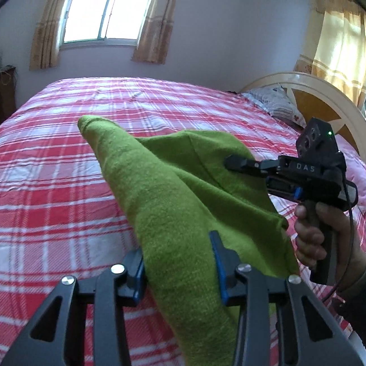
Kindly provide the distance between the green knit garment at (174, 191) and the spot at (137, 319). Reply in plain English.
Straight-line distance, the green knit garment at (174, 191) to the spot at (137, 319): 134 millimeters.

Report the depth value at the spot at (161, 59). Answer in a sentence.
The distance between the lens and the spot at (161, 59) is 1645 millimeters.

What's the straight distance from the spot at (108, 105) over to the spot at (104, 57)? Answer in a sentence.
Measured in 3D, the distance from the spot at (108, 105) to the spot at (104, 57) is 1632 millimeters.

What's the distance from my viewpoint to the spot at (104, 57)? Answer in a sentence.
The depth of the spot at (104, 57) is 1436 millimeters.

